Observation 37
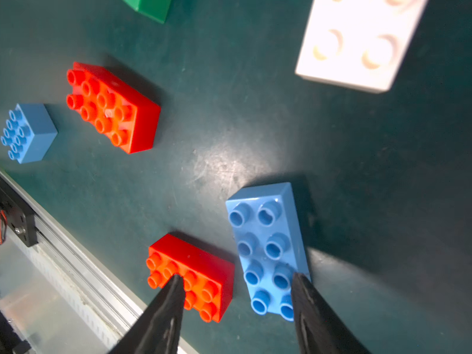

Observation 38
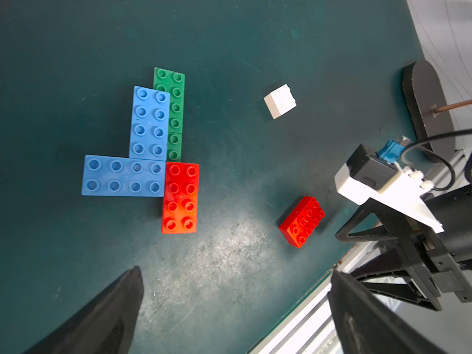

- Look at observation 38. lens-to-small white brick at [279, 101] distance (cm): 26.6
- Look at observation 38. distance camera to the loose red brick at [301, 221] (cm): 26.8
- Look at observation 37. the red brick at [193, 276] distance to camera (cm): 13.3
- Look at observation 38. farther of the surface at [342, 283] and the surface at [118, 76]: surface at [118, 76]
